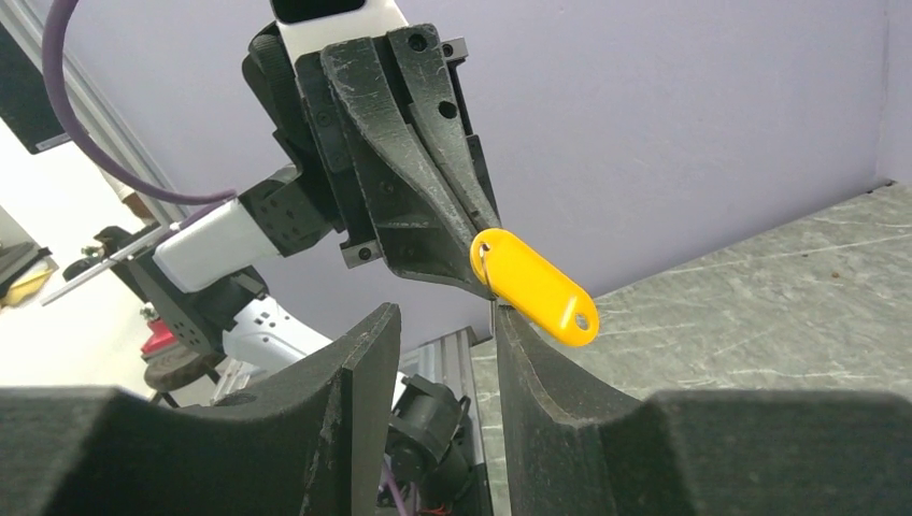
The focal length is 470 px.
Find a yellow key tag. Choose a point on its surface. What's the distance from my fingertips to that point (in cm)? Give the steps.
Where the fingertips would meet: at (446, 314), depth ≈ 14.9 cm
Yellow key tag: at (527, 280), depth ≈ 14.1 cm
Forward = object depth − fingertip depth = 14.1 − 14.9 = -0.8 cm
Right of the fingertips ≈ 2.5 cm
Down from the fingertips ≈ -1.1 cm
Straight-line distance = √(forward² + right² + down²) = √((-0.8)² + 2.5² + (-1.1)²) = 2.8 cm
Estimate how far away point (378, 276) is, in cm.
75.6
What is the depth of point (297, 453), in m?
0.059
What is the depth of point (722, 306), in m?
0.628
